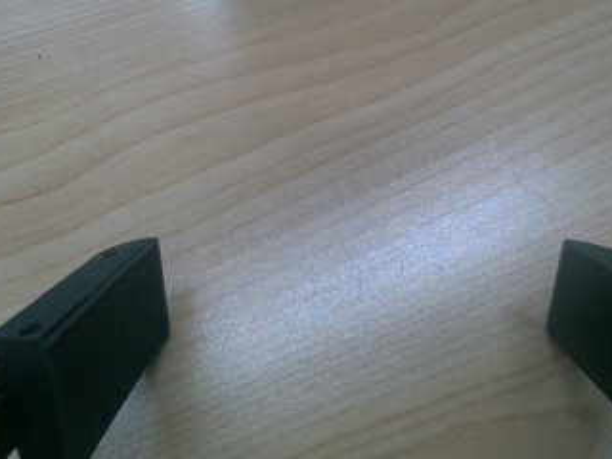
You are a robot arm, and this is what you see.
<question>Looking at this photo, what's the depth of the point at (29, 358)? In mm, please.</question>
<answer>The point at (29, 358) sits about 54 millimetres away.</answer>
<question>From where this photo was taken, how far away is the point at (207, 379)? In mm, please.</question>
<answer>The point at (207, 379) sits about 95 millimetres away.</answer>
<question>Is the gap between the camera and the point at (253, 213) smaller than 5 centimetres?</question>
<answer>no</answer>
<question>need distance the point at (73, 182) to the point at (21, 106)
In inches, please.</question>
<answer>approx 1.5 inches</answer>
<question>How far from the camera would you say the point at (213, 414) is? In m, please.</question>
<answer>The camera is 0.092 metres from the point at (213, 414).</answer>
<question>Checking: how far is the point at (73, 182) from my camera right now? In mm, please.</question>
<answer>Close to 120 millimetres.</answer>
